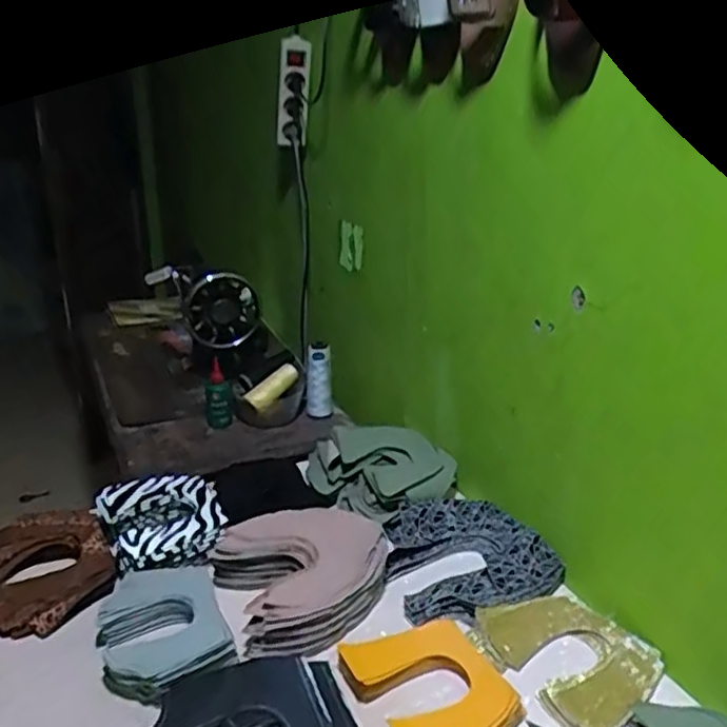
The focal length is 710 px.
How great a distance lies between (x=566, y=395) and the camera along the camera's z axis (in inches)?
30.39

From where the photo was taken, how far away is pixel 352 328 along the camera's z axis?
118.2 centimetres

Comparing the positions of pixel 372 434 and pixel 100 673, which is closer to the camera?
pixel 100 673

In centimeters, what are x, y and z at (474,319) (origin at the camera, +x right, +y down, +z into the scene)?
(14.3, -5.6, 91.0)

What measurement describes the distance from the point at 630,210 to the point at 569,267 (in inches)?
3.90

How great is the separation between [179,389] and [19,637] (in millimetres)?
580

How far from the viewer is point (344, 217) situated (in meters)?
1.209

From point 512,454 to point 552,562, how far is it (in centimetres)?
14.2

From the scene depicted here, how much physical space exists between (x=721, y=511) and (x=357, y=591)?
0.364 meters

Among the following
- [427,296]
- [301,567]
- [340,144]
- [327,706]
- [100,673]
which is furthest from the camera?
[340,144]

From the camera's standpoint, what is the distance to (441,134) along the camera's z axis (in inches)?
34.77

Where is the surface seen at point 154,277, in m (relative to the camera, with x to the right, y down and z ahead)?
(-0.436, -0.179, 1.472)

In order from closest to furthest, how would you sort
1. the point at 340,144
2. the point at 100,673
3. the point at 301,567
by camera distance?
the point at 100,673
the point at 301,567
the point at 340,144

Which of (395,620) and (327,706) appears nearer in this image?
(327,706)

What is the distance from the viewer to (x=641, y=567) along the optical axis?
718mm

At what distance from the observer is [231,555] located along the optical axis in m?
0.816

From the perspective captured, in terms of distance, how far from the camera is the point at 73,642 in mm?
730

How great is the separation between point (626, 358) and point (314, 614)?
40.1 centimetres

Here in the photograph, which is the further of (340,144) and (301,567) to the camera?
(340,144)

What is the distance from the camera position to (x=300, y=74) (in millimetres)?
1166

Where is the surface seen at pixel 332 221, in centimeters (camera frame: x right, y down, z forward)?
(-5.4, -24.8, 123.7)

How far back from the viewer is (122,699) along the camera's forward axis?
2.175ft

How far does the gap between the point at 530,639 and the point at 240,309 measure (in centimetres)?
77.3
